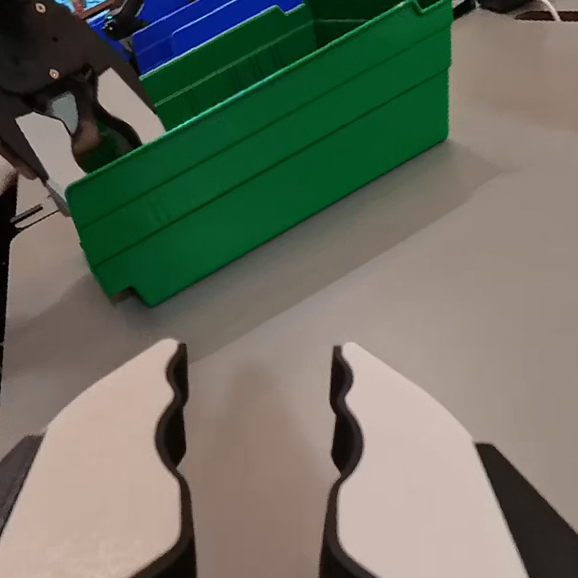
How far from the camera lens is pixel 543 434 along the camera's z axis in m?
0.195

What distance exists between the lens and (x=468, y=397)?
0.220 metres

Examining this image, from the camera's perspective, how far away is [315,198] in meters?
0.389

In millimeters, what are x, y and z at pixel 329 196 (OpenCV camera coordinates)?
(27, -63, 395)

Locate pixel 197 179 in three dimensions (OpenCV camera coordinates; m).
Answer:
(-0.061, -0.065, 0.338)

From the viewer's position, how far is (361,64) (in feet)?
1.179

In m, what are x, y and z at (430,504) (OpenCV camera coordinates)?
(0.022, 0.035, 0.077)

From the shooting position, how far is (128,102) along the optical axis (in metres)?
0.372

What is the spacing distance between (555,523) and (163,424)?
0.069m

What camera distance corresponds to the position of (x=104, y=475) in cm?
7.9

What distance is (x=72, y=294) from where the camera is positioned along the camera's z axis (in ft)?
1.416

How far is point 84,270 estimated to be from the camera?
463 mm

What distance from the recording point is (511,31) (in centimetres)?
56.2
